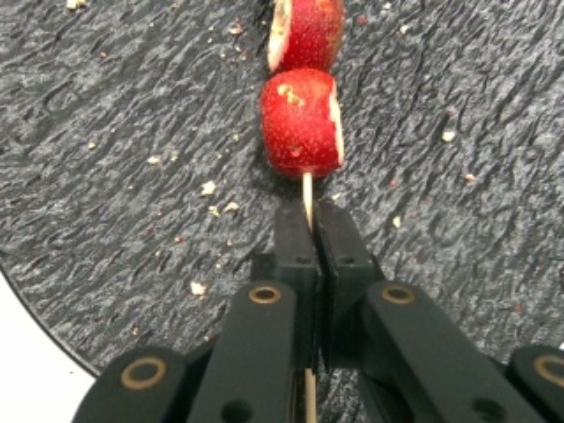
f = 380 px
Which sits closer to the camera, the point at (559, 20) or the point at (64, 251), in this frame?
point at (64, 251)
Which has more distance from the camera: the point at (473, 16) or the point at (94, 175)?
point at (473, 16)
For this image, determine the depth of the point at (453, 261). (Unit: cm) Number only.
12.2
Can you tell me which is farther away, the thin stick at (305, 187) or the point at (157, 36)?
point at (157, 36)
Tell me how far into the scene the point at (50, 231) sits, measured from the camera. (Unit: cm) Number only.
10.6
